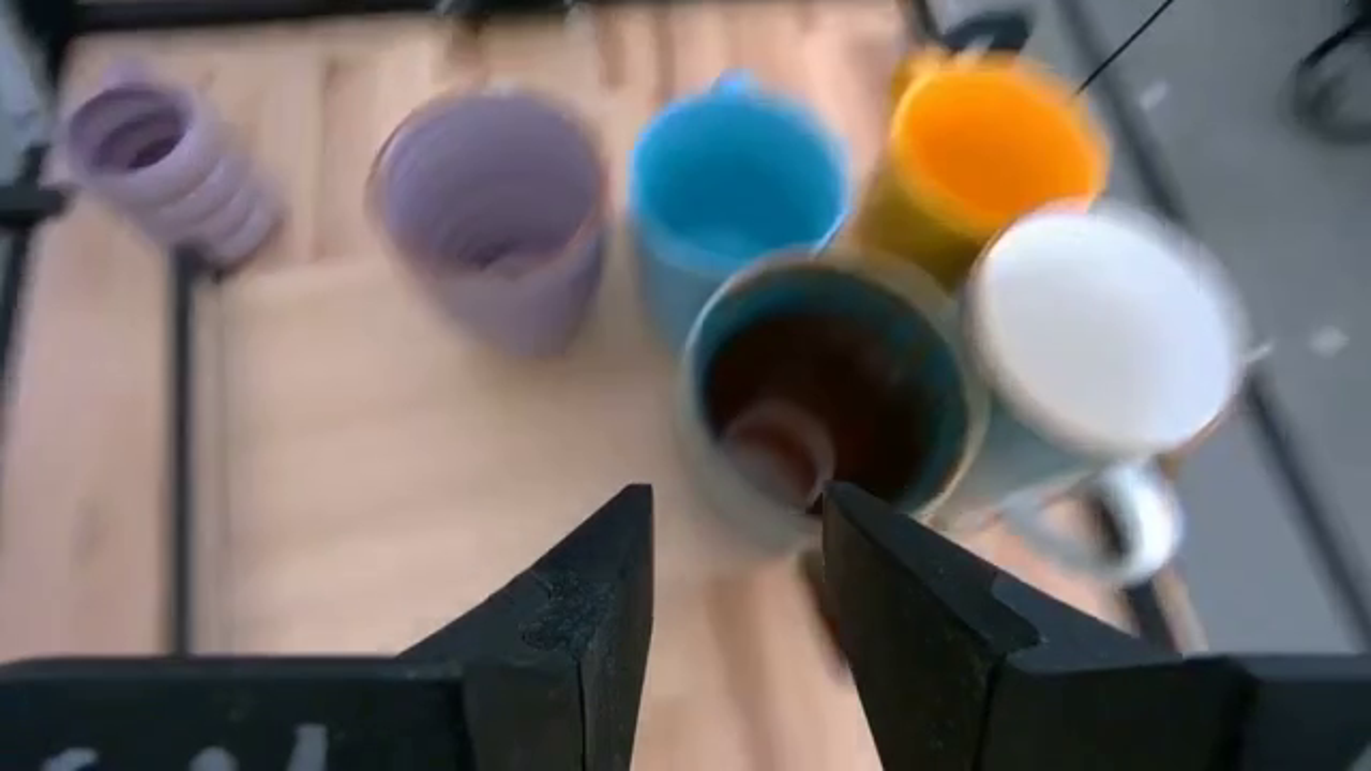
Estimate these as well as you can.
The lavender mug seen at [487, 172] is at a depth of 12 inches.
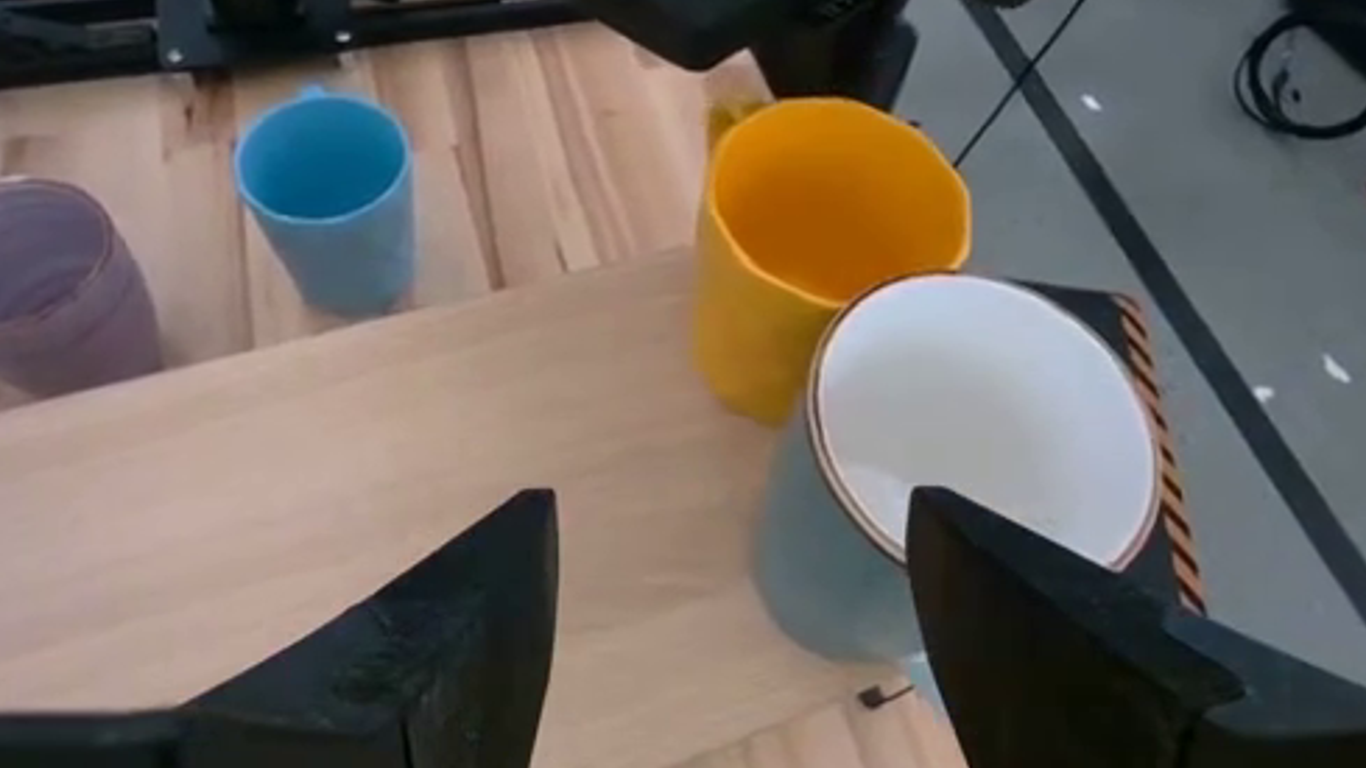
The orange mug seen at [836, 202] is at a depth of 13 inches.
